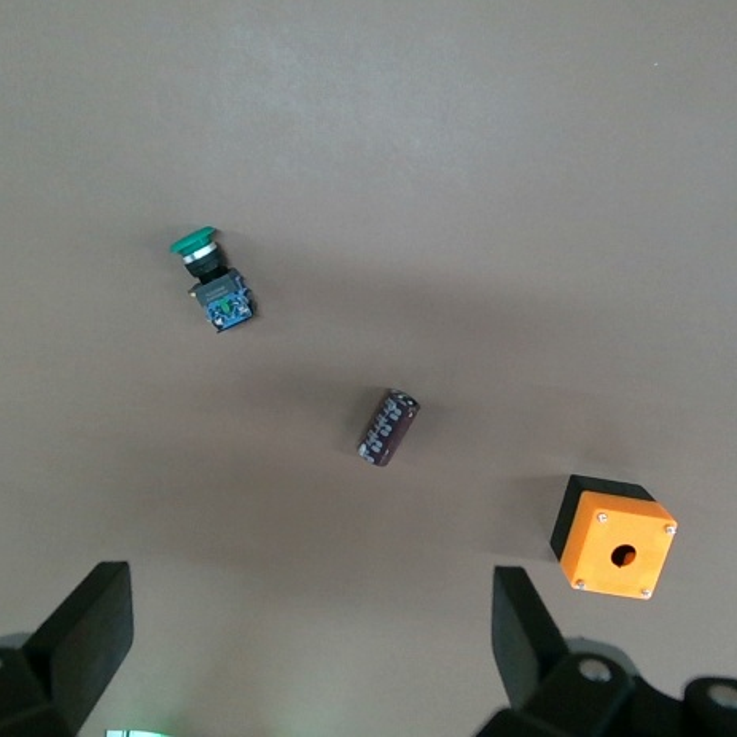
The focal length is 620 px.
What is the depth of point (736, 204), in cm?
49.3
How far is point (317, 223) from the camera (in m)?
0.496
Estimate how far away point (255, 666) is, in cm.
61.9
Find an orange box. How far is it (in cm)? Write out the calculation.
Pixel: (615, 534)
Opposite edges: (596, 591), (629, 484)
Size in the image = sqrt((629 - 596)^2 + (591 - 484)^2) = 112 px
Real size: about 9.7 cm
Distance from the camera = focal length * real size / size in the image = 620 * 9.7 / 112 = 53.7 cm
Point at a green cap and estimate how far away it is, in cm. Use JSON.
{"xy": [193, 242], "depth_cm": 47.5}
